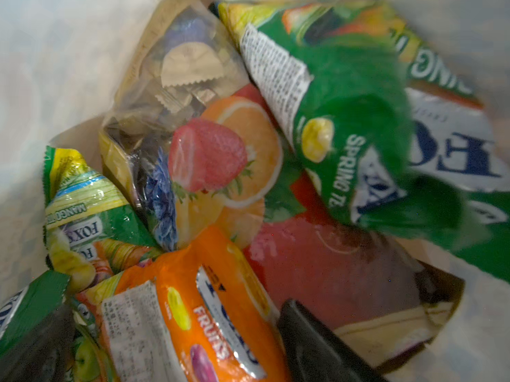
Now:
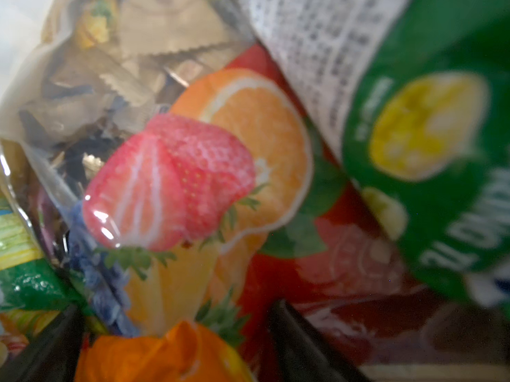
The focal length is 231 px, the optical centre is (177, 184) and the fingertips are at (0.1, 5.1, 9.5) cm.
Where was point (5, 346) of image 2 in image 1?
[94, 269]
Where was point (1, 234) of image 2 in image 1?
[102, 190]
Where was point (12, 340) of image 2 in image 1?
[100, 264]
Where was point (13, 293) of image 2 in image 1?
[108, 227]
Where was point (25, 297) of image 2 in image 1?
[115, 230]
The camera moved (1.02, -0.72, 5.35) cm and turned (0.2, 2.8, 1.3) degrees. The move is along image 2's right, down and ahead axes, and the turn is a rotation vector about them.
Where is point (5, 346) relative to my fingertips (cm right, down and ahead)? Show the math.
In image 1: (94, 269)
Lens distortion: small
Corrected for the turn = (94, 269) rotated by (-0.2, -2.8, -1.3) degrees = (83, 274)
Parallax in x = 83 - 5 = 78 px
Pixels from centre = 83 - 177 = -94 px
Depth = (focal length × move right - pixels from centre × move ahead) / parallax = (231 × 1.02 - (-94) × 5.35) / 78 = (235.62 - (-502.9)) / 78 = 738.52 / 78 = 9.5 cm
Right of the camera ≈ -7.0 cm
Down from the camera ≈ 6.2 cm
From the fingertips = (right, down, depth) - fingertips = (-7.0, 6.2, 9.5) - (0.1, 5.1, 9.5) = (-7.1, 1.1, 0.0) cm
Would the fingertips close on that exact spot? no
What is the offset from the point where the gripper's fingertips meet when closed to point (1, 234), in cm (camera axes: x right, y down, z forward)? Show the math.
In image 1: (102, 190)
Lens distortion: small
Corrected for the turn = (102, 190) rotated by (-0.2, -2.8, -1.3) degrees = (89, 193)
Parallax in x = 89 - 1 = 88 px
Pixels from centre = 89 - 177 = -88 px
Depth = (focal length × move right - pixels from centre × move ahead) / parallax = (231 × 1.02 - (-88) × 5.35) / 88 = (235.62 - (-470.8)) / 88 = 706.42 / 88 = 8.0 cm
Right of the camera = (x - centre x) × depth / focal length = (1 - 177) × 8.0 / 231 = -6.1 cm
Down from the camera = (y - centre y) × depth / focal length = (234 - 184) × 8.0 / 231 = 1.7 cm
From the fingertips = (right, down, depth) - fingertips = (-6.1, 1.7, 8.0) - (0.1, 5.1, 9.5) = (-6.2, -3.4, -1.5) cm
Would the fingertips close on that exact spot? no
